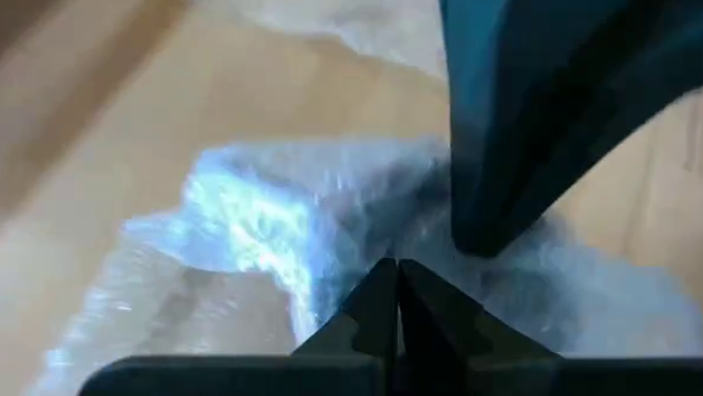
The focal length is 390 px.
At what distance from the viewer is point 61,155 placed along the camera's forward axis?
211 millimetres

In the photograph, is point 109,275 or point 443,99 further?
point 443,99

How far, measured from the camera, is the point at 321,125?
0.765 ft

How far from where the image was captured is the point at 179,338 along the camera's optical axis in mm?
188

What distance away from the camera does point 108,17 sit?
0.793ft

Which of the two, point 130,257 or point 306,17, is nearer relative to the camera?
point 130,257

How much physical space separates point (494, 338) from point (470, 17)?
0.073 m

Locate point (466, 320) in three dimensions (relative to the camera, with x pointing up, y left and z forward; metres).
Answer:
(-0.022, -0.021, 0.068)

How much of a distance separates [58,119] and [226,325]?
0.148 metres

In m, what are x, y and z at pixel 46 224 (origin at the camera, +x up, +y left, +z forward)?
(-0.013, 0.156, 0.199)

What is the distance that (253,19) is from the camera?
0.252 metres

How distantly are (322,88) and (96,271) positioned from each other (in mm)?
159

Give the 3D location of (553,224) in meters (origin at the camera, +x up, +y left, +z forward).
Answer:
(-0.016, -0.122, 0.227)

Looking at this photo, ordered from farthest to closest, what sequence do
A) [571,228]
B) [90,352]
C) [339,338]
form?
[571,228] → [90,352] → [339,338]

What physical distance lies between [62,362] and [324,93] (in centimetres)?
19.4

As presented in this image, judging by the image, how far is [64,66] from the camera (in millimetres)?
228

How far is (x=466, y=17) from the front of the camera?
9.3 cm

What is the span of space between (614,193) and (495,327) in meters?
0.228

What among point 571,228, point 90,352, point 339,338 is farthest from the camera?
point 571,228

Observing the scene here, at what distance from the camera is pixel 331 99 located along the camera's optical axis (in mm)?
240

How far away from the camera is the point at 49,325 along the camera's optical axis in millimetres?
184
